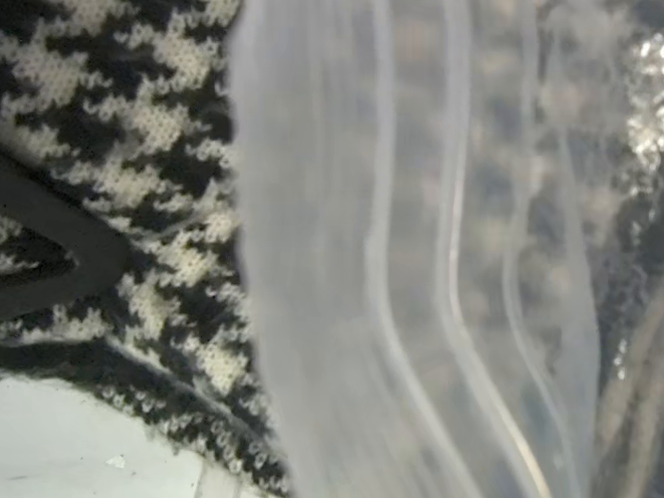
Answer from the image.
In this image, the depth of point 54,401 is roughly 0.377 m.
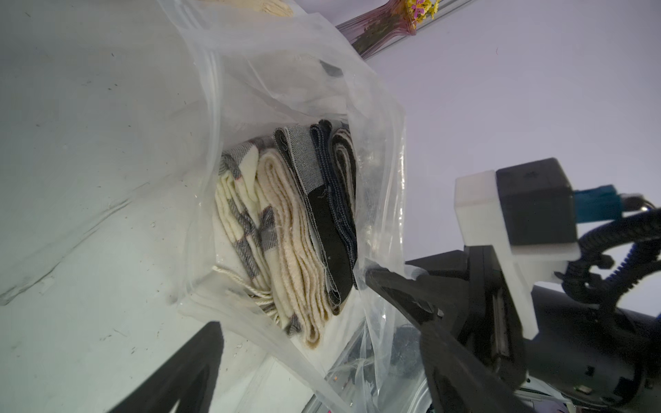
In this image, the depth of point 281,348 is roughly 0.325 m.
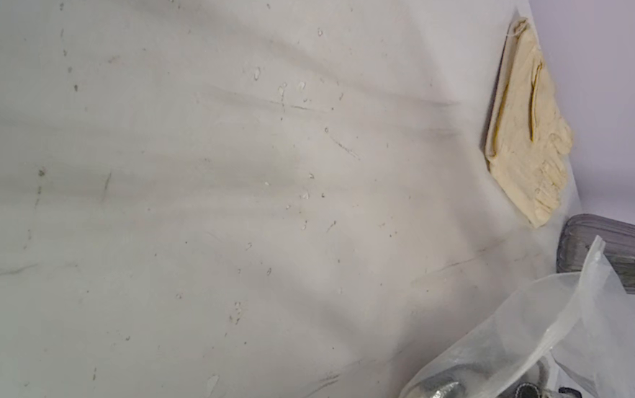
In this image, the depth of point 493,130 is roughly 0.467 m.
